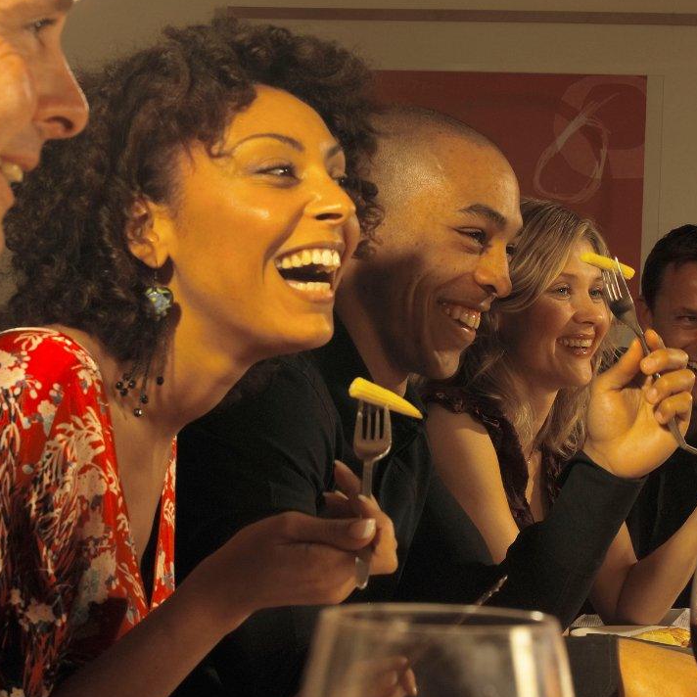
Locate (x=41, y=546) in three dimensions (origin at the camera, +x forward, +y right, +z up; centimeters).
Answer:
(118, -27, -17)

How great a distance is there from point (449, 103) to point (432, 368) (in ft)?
1.27

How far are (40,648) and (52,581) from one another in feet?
0.19

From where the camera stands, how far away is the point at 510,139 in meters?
2.07

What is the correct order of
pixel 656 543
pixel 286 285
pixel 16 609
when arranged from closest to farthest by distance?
pixel 16 609 < pixel 286 285 < pixel 656 543

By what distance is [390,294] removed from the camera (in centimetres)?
188

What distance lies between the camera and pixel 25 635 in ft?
3.85

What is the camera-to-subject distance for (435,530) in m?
1.95

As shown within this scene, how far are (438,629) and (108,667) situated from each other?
826mm

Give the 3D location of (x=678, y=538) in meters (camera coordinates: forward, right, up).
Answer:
(2.30, 0.55, -0.32)

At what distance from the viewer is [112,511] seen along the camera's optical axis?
1.25 meters

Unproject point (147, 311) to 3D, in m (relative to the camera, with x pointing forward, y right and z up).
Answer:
(1.36, -0.20, 0.04)

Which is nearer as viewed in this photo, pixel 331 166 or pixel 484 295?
pixel 331 166

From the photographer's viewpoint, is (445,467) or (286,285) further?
(445,467)

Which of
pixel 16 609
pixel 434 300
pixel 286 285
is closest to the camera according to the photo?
pixel 16 609

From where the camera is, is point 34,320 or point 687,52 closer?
point 34,320

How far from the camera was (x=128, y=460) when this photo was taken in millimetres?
1343

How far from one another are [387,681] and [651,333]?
5.92ft

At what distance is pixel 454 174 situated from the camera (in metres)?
1.94

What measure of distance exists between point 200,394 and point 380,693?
41.0 inches

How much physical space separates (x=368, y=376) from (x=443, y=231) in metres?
0.24

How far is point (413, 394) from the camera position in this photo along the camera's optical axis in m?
1.97

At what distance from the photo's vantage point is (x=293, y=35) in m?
1.51
